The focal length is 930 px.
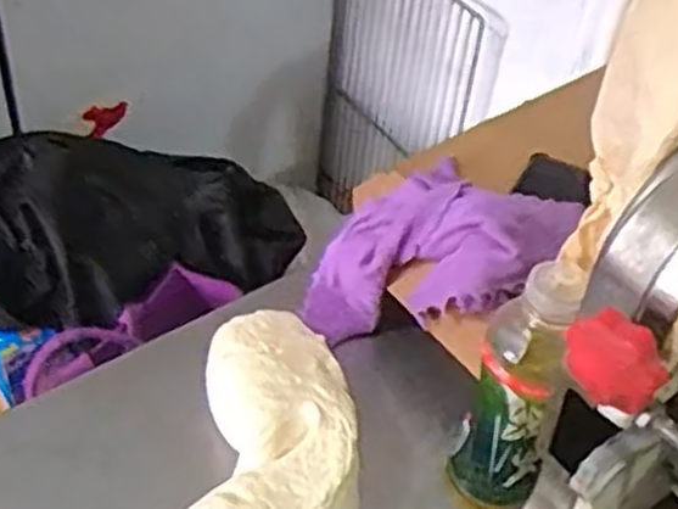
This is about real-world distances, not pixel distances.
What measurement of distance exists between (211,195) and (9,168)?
268 millimetres

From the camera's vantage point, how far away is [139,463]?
0.68m

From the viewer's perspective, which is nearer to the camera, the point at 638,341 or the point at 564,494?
the point at 638,341

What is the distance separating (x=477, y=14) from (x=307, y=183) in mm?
475

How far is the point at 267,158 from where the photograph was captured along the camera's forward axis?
155.1cm

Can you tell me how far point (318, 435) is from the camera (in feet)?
2.20

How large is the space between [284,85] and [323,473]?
878 mm

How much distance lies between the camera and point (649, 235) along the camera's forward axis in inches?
16.09

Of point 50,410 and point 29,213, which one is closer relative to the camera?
point 50,410

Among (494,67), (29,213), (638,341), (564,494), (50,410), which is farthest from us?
(494,67)

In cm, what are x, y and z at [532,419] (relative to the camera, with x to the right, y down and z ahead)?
(12.8, 10.9, 61.0)

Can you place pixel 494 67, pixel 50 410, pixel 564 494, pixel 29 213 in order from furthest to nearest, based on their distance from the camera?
pixel 494 67
pixel 29 213
pixel 50 410
pixel 564 494

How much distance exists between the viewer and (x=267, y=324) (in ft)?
2.46

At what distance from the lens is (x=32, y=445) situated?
27.11 inches

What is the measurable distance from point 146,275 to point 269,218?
15.6cm

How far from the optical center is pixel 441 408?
0.73 m

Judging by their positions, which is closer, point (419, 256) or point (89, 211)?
point (419, 256)

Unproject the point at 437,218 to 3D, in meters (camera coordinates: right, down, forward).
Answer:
(0.081, -0.029, 0.759)

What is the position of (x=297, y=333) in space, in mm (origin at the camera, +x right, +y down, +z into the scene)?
(-33, 63, 744)

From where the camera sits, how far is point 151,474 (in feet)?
2.22

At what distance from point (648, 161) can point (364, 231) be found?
358mm

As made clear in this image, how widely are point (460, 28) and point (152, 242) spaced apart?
1.685ft

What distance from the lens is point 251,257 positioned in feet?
3.57
